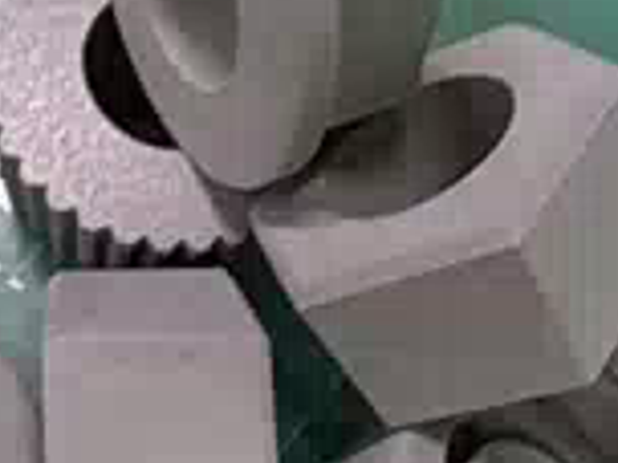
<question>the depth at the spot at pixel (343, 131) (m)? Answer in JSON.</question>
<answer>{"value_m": 0.230}</answer>
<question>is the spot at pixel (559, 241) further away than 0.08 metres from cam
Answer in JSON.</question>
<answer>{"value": true}</answer>
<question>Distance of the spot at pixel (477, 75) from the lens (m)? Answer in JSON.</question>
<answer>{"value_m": 0.217}</answer>
